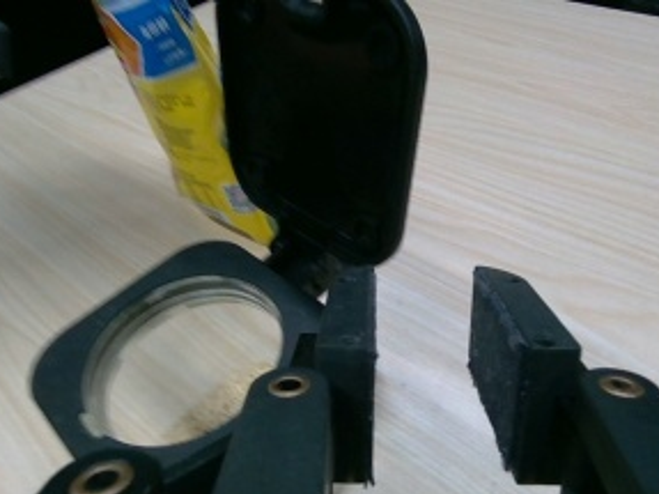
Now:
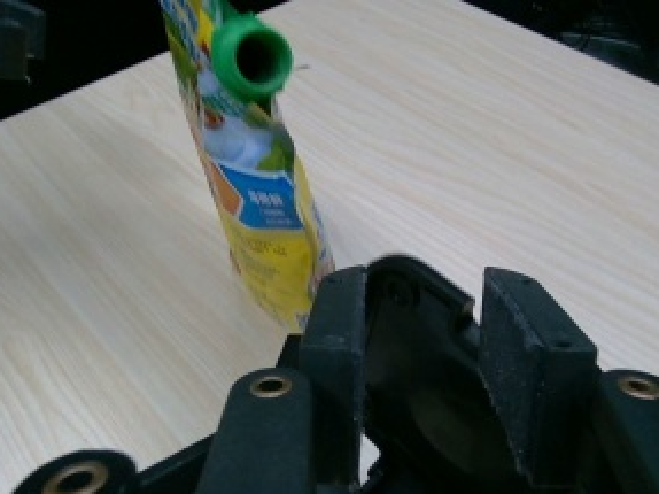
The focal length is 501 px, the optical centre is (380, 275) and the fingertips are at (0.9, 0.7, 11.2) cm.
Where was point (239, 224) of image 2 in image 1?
[146, 81]
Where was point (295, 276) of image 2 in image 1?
[208, 129]
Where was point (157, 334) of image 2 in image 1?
[105, 252]
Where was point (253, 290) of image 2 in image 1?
[183, 178]
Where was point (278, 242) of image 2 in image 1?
[184, 90]
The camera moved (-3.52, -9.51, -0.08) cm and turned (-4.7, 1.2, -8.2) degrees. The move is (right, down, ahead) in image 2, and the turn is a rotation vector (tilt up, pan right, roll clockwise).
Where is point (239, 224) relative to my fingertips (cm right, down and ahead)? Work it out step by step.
Same point in image 1: (146, 81)
Lens distortion: small
Corrected for the turn = (146, 81) rotated by (4.7, -1.2, 8.2) degrees = (158, -4)
Parallax in y = -4 - 224 = -228 px
Pixels from centre = -4 - 275 = -279 px
Depth = (focal length · move down - pixels from centre · move ahead) / parallax = (501 · (-9.51) - (-279) · (-0.08)) / (-228) = (-4764.51 - 22.32) / (-228) = -4786.83 / (-228) = 21.0 cm
Right of the camera = (x - centre x) · depth / focal length = (239 - 380) · 21.0 / 501 = -5.9 cm
Down from the camera = (y - centre y) · depth / focal length = (224 - 275) · 21.0 / 501 = -2.1 cm
From the fingertips = (right, down, depth) - fingertips = (-5.9, -2.1, 21.0) - (0.9, 0.7, 11.2) = (-6.8, -2.8, 9.8) cm
Is that point where the fingertips would close? no
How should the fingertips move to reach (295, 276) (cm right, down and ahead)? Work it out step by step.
Same point in image 1: (208, 129)
Lens distortion: small
Corrected for the turn = (208, 129) rotated by (4.7, -1.2, 8.2) degrees = (217, 57)
Parallax in y = 57 - 276 = -219 px
Pixels from centre = 57 - 275 = -218 px
Depth = (focal length · move down - pixels from centre · move ahead) / parallax = (501 · (-9.51) - (-218) · (-0.08)) / (-219) = (-4764.51 - 17.44) / (-219) = -4781.95 / (-219) = 21.8 cm
Right of the camera = (x - centre x) · depth / focal length = (295 - 380) · 21.8 / 501 = -3.7 cm
Down from the camera = (y - centre y) · depth / focal length = (276 - 275) · 21.8 / 501 = 0.0 cm
From the fingertips = (right, down, depth) - fingertips = (-3.7, 0.0, 21.8) - (0.9, 0.7, 11.2) = (-4.6, -0.7, 10.6) cm
Is that point where the fingertips would close? no
